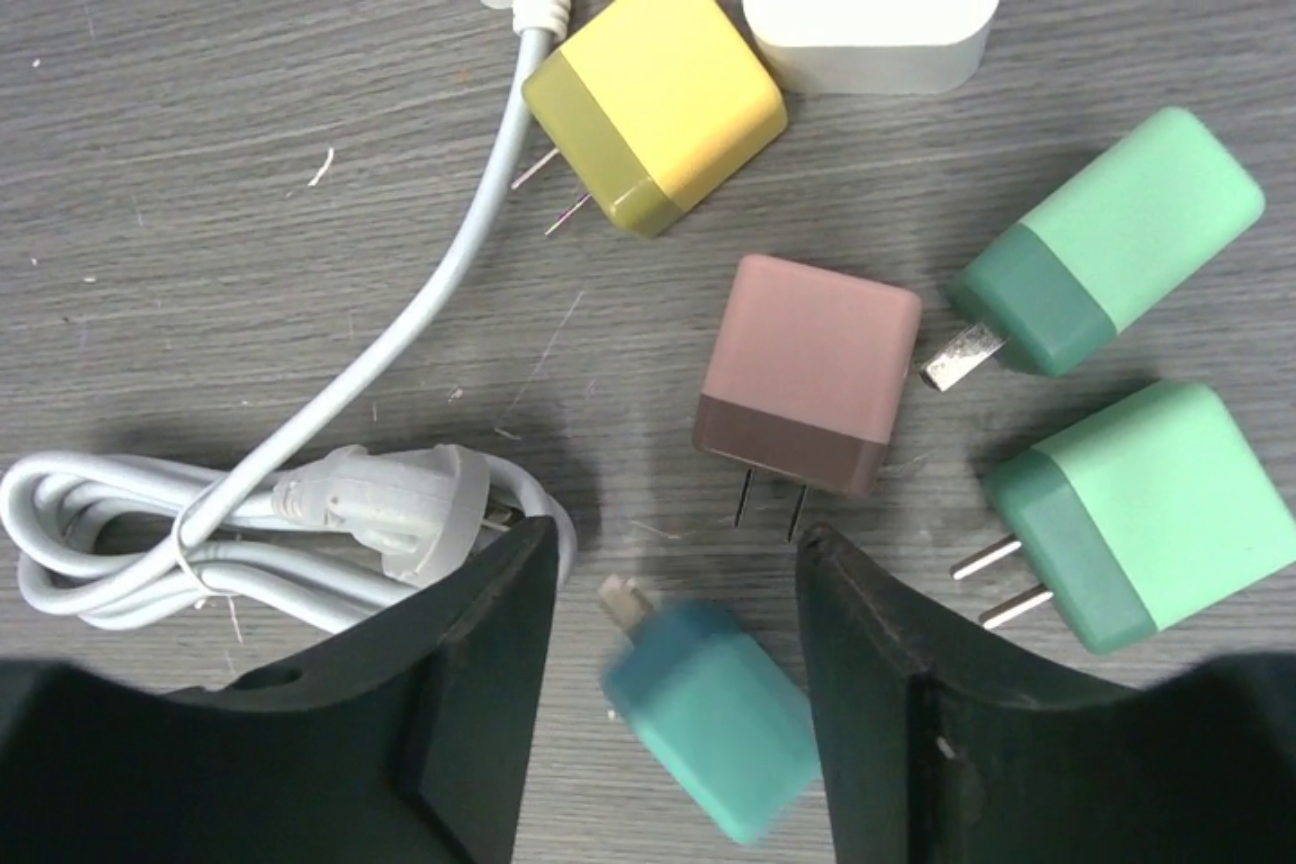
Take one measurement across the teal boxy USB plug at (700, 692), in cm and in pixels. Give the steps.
True size ≈ 3.0 cm
Edges: (645, 744), (755, 643)
Size in the image = √((755 − 645)² + (744 − 643)²) = 149 px
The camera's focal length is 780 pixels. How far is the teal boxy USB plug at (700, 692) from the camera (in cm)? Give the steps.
Depth = focal length × true size ÷ size in the image = 780 × 3.0 ÷ 149 = 15.7 cm
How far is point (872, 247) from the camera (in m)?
0.180
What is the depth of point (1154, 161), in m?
0.130
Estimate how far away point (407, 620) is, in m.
0.094
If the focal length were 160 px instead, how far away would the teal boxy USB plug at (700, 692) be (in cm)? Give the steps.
Depth = focal length × true size ÷ size in the image = 160 × 3.0 ÷ 149 = 3.2 cm
